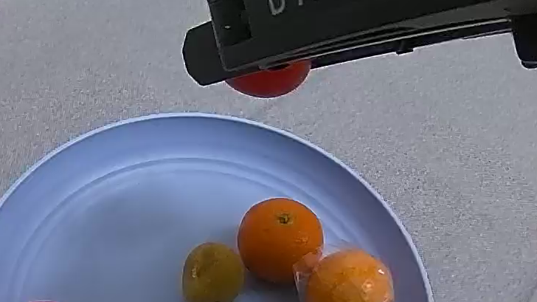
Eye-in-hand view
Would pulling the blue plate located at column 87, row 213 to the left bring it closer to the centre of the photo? no
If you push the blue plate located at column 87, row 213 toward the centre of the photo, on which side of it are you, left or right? left
